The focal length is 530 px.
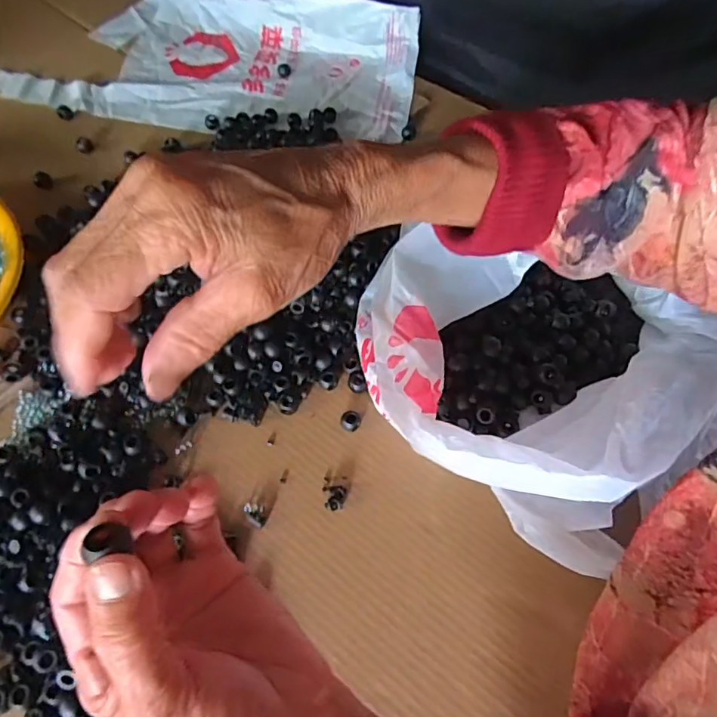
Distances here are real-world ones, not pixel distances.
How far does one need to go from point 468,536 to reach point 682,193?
0.243m

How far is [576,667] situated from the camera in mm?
323

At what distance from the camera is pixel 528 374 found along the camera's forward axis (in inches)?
14.75

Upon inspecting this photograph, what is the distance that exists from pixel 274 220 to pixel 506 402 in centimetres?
24.7

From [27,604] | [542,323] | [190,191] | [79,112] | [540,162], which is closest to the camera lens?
[190,191]

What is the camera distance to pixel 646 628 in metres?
0.314

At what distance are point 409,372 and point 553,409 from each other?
0.115 metres

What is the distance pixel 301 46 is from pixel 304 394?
1.582 ft

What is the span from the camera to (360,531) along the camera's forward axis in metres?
0.366

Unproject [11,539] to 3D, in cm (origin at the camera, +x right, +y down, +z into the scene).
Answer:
(-22.4, 11.7, 33.1)

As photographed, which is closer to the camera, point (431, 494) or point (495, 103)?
point (431, 494)

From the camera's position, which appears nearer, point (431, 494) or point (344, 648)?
point (344, 648)

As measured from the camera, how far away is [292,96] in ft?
2.014

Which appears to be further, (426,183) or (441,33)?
(441,33)

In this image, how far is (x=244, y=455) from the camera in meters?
0.391

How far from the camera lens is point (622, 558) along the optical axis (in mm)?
331

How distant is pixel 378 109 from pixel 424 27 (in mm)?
127

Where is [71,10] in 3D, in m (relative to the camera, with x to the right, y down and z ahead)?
(-0.434, -0.525, 0.793)

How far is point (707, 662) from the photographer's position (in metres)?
0.244

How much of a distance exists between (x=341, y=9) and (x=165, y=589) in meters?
0.669

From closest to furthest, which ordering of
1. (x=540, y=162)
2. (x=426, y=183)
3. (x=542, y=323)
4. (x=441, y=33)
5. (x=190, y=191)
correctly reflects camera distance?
1. (x=190, y=191)
2. (x=426, y=183)
3. (x=540, y=162)
4. (x=542, y=323)
5. (x=441, y=33)

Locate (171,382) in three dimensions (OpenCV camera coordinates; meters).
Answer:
(-0.068, 0.009, 0.188)

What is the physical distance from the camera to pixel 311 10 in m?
0.644
